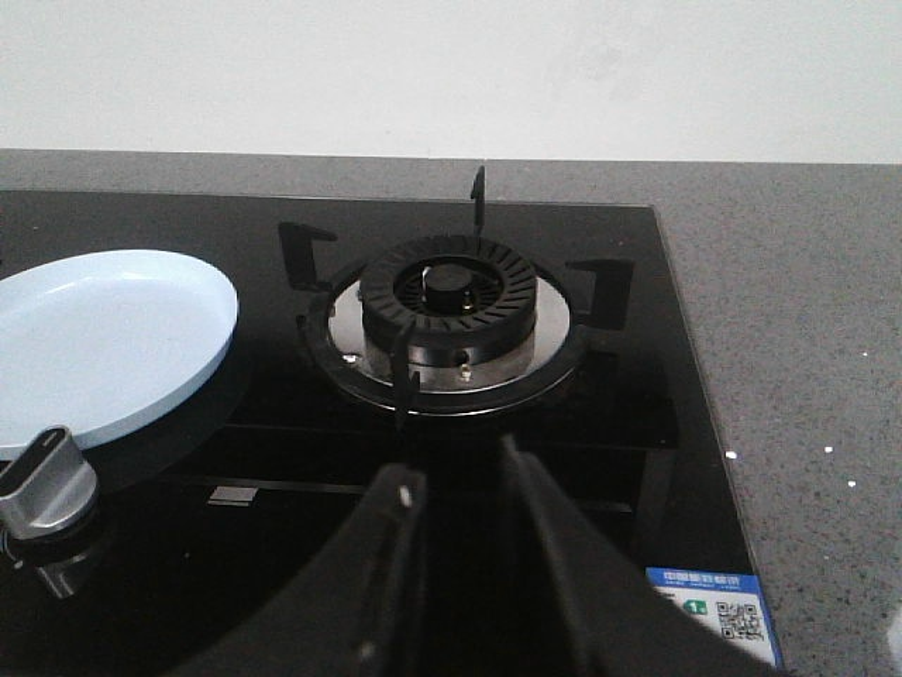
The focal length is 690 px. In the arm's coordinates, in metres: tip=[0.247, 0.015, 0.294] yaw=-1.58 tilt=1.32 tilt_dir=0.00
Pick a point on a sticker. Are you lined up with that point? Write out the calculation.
Sticker: at (705, 607)
Going straight down, the gripper lands: below the image
Offset right in the image ≈ 0.092 m
Offset up in the image ≈ 0.091 m
Image right, in the arm's axes = (cos(yaw), sin(yaw)) = (cos(-1.58), sin(-1.58)) = (-0.009, -1.000)
Image up, in the arm's axes = (-sin(yaw), cos(yaw)) = (1.000, -0.009)
Move = offset right * image right + offset up * image up = 0.092 * (-0.009, -1.000) + 0.091 * (1.000, -0.009) = (0.090, -0.093) m
Goal = tip + move = (0.247, 0.015) + (0.090, -0.093) = (0.337, -0.078) m
Length of the move = sqrt(0.090^2 + (-0.093)^2) = 0.129 m
Lined up (within 0.02 m)? 0.129 >= 0.02, so no
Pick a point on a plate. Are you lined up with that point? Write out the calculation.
Plate: at (99, 340)
Going straight down, the gripper lands: below the image
Offset right in the image ≈ -0.229 m
Offset up in the image ≈ 0.271 m
Image right, in the arm's axes = (cos(yaw), sin(yaw)) = (cos(-1.58), sin(-1.58)) = (-0.009, -1.000)
Image up, in the arm's axes = (-sin(yaw), cos(yaw)) = (1.000, -0.009)
Move = offset right * image right + offset up * image up = -0.229 * (-0.009, -1.000) + 0.271 * (1.000, -0.009) = (0.273, 0.227) m
Goal = tip + move = (0.247, 0.015) + (0.273, 0.227) = (0.520, 0.242) m
Length of the move = sqrt(0.273^2 + 0.227^2) = 0.355 m
Lined up (within 0.02 m)? 0.355 >= 0.02, so no
